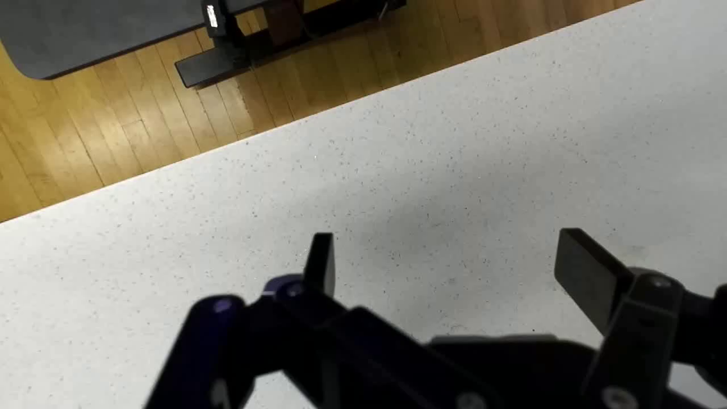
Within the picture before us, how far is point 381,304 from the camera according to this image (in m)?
0.477

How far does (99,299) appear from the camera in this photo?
0.424 meters

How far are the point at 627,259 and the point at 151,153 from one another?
1.221 meters

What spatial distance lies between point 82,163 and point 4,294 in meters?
0.947

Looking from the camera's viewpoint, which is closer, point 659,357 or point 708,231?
point 659,357

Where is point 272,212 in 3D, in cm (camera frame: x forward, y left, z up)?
(43.8, 10.0, -1.4)

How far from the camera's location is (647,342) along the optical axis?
3.24 inches

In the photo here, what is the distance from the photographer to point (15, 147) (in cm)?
116.9

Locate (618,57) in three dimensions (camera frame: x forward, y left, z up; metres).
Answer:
(0.470, -0.285, 0.162)

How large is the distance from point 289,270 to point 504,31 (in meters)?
1.191

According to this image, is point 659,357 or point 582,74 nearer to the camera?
point 659,357

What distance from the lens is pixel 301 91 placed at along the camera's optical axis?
1.268 meters

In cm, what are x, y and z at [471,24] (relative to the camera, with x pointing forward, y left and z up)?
(130.6, -32.9, 55.3)

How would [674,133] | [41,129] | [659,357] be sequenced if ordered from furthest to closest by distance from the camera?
1. [41,129]
2. [674,133]
3. [659,357]

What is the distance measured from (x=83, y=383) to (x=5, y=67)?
1121mm

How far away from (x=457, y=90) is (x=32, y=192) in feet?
4.282

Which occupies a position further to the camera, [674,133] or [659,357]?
[674,133]

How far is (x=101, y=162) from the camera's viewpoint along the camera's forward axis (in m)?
1.214

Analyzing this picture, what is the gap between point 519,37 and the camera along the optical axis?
1341mm

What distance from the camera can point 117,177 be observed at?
122.9cm

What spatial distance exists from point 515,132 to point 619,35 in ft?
0.523

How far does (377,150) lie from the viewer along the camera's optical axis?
17.51 inches

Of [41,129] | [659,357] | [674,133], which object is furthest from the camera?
[41,129]
